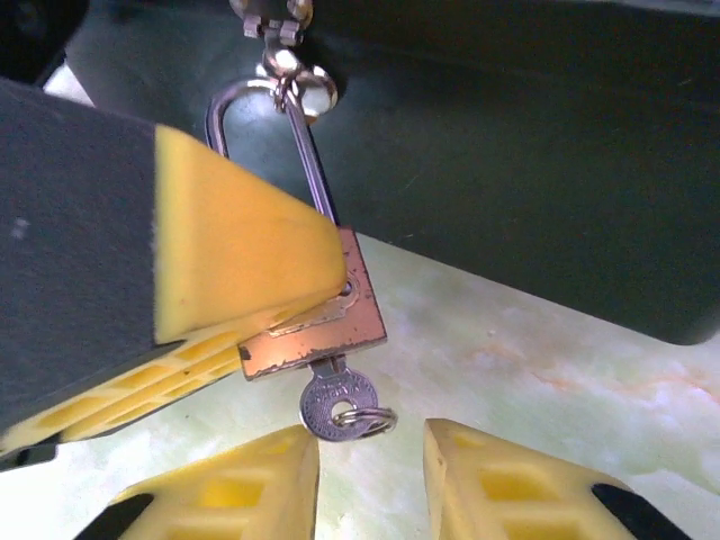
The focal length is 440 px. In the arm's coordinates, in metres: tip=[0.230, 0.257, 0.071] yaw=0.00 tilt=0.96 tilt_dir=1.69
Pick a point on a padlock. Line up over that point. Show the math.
Padlock: pixel (318, 323)
Going straight down, the gripper lands at: (371, 442)
Error right in the image ≈ -0.007 m
Error up in the image ≈ 0.019 m
Image right, in the arm's axes = (cos(yaw), sin(yaw)) = (cos(0.00), sin(0.00)) = (1.000, 0.000)
Image up, in the arm's axes = (-sin(yaw), cos(yaw)) = (0.000, 1.000)
Move = error right * image right + error up * image up = -0.007 * (1.000, 0.000) + 0.019 * (0.000, 1.000) = (-0.007, 0.019) m
Goal = tip + move = (0.230, 0.257) + (-0.007, 0.019) = (0.223, 0.276) m
Distance to move = sqrt((-0.007)^2 + 0.019^2) = 0.02025 m
Lined up before moving (within 0.02 m)? 0.02025 >= 0.02, so no
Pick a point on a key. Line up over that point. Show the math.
Key: pixel (334, 403)
Going straight down, the gripper lands at: (371, 442)
Error right in the image ≈ -0.006 m
Error up in the image ≈ 0.006 m
Image right, in the arm's axes = (cos(yaw), sin(yaw)) = (cos(0.00), sin(0.00)) = (1.000, 0.000)
Image up, in the arm's axes = (-sin(yaw), cos(yaw)) = (0.000, 1.000)
Move = error right * image right + error up * image up = -0.006 * (1.000, 0.000) + 0.006 * (0.000, 1.000) = (-0.006, 0.006) m
Goal = tip + move = (0.230, 0.257) + (-0.006, 0.006) = (0.224, 0.263) m
Distance to move = sqrt((-0.006)^2 + 0.006^2) = 0.008 m
Lined up before moving (within 0.02 m)? 0.008 < 0.02, so yes
